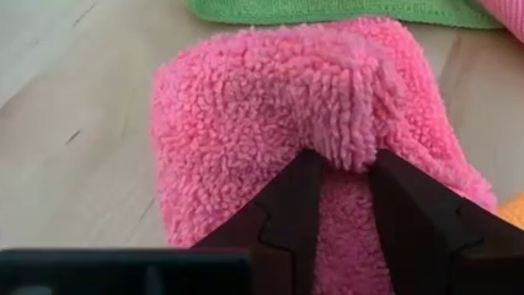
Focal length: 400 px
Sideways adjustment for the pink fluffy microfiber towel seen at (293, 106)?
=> left by 0.6 inches
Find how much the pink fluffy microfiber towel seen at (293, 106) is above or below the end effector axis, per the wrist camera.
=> up by 0.7 inches
